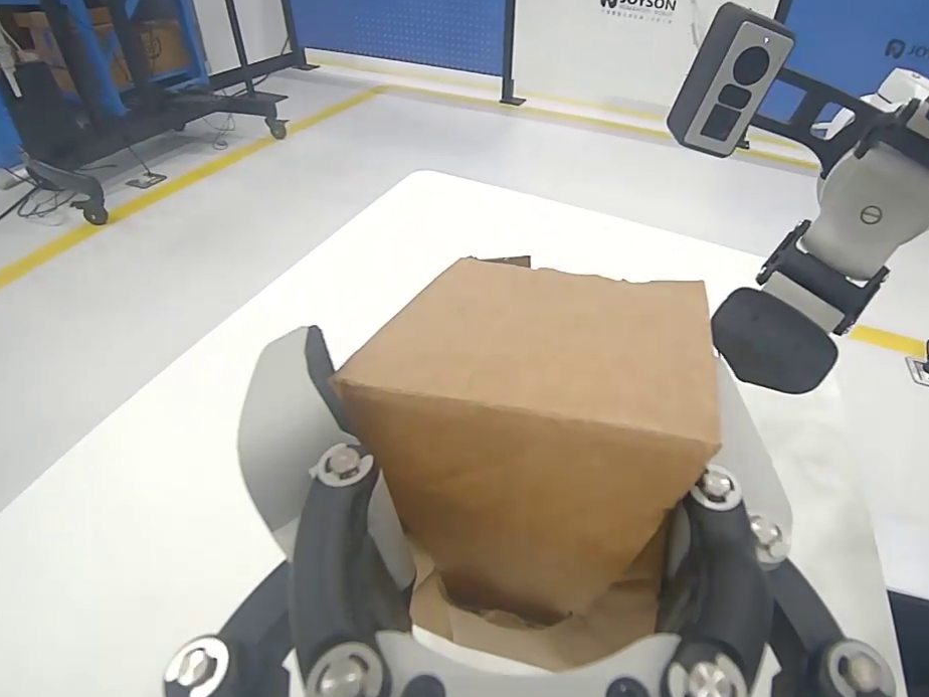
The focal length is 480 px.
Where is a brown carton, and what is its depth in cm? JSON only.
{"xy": [538, 417], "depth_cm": 9.1}
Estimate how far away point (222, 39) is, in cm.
267.2
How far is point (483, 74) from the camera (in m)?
3.01
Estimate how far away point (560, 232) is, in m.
0.66
